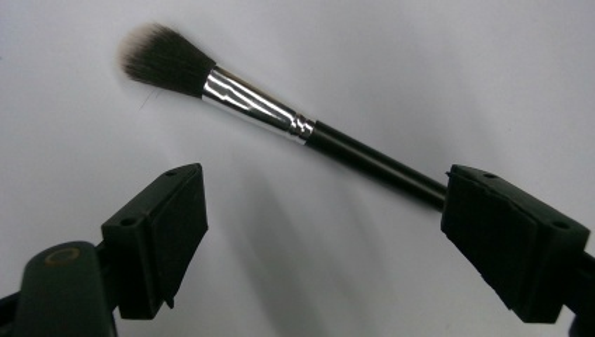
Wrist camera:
Is the breadth of the silver ferrule at (228, 91) smaller than 3 cm?

yep

Give me the depth of the silver ferrule at (228, 91).

around 12.1 cm

Quick question, how long is the silver ferrule at (228, 91)?

around 4.6 cm

What is the true 3D distance from the silver ferrule at (228, 91) to the makeup brush at (164, 61)?

around 2.5 cm

